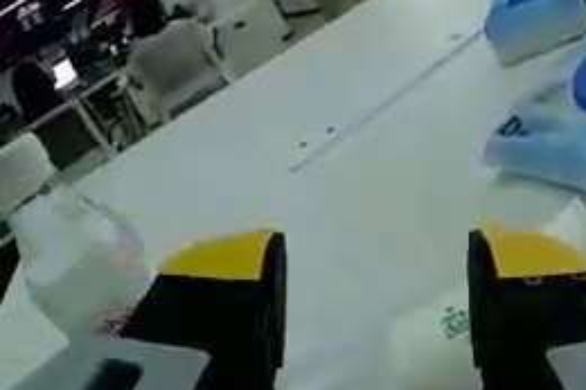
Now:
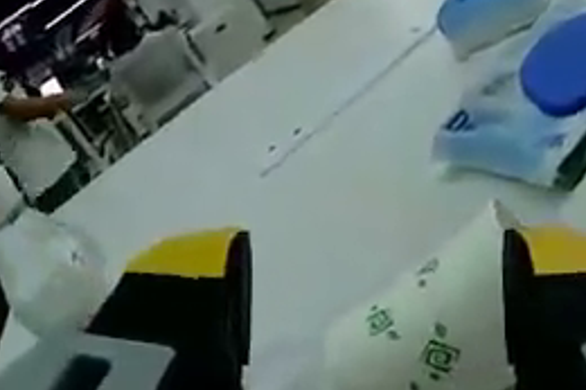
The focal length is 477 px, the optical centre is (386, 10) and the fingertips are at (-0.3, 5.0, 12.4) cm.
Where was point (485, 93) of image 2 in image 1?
[537, 101]
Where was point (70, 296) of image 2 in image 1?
[100, 283]
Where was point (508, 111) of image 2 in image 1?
[560, 120]
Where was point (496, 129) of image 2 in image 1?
[549, 137]
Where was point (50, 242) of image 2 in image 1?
[83, 220]
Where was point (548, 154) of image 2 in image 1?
out of view
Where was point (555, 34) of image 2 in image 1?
out of view
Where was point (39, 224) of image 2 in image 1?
[69, 201]
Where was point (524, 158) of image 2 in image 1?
[582, 166]
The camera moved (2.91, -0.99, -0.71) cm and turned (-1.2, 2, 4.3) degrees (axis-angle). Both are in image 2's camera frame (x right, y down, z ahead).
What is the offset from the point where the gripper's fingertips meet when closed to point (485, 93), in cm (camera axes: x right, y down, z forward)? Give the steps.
In image 1: (537, 101)
Lens distortion: too large to triangulate
Estimated depth ≈ 32.8 cm
Right of the camera ≈ 7.0 cm
Down from the camera ≈ 5.9 cm
From the fingertips = (right, down, depth) - fingertips = (7.0, 5.9, 32.8) - (-0.3, 5.0, 12.4) = (7.3, 0.9, 20.4) cm
Is that point where the fingertips would close? no
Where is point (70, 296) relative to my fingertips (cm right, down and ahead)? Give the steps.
In image 1: (100, 283)
Lens distortion: too large to triangulate
Estimated depth ≈ 13.8 cm
Right of the camera ≈ -13.1 cm
Down from the camera ≈ 11.8 cm
From the fingertips = (right, down, depth) - fingertips = (-13.1, 11.8, 13.8) - (-0.3, 5.0, 12.4) = (-12.8, 6.8, 1.4) cm
Is that point where the fingertips would close? no
